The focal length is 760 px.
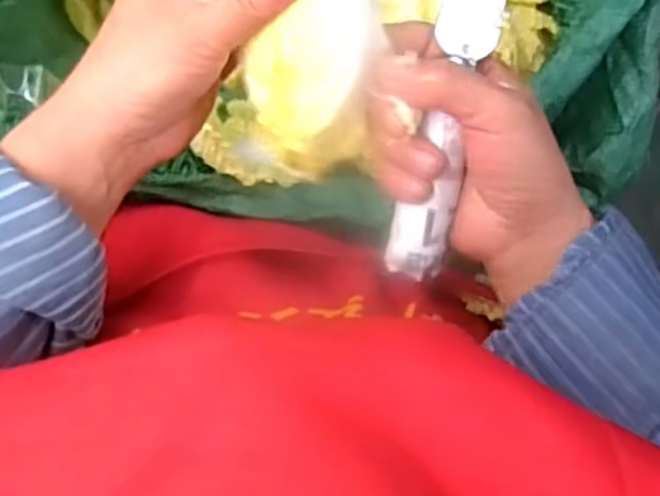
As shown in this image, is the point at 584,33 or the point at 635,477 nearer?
the point at 635,477

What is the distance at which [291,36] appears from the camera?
1.003 ft

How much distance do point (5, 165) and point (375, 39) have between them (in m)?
0.150

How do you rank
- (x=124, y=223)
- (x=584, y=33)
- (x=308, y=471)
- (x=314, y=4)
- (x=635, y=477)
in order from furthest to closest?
1. (x=584, y=33)
2. (x=124, y=223)
3. (x=314, y=4)
4. (x=635, y=477)
5. (x=308, y=471)

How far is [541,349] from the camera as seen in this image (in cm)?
32.1

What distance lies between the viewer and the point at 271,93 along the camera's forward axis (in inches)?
12.63

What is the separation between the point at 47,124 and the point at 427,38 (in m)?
0.162

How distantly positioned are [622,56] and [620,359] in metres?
0.330

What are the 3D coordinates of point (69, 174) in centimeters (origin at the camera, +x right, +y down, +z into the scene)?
(-10.2, -3.0, 31.2)

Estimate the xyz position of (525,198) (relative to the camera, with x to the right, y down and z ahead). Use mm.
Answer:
(84, -21, 323)

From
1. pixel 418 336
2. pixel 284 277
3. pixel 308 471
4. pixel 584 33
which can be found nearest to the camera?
pixel 308 471

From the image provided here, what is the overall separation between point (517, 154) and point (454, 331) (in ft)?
0.363

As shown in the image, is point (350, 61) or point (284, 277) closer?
point (350, 61)

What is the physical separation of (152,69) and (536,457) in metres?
0.205

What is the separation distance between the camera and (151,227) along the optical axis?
0.432 meters

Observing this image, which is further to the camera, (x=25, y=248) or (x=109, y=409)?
(x=25, y=248)

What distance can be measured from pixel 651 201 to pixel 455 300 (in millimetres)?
857

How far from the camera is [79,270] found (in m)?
0.314

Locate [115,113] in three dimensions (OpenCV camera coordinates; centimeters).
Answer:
(-8.4, -5.4, 30.9)

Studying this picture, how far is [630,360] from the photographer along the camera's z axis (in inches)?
12.20

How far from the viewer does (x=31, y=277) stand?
11.89 inches

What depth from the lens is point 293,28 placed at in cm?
30.4

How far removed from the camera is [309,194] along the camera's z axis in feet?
1.702
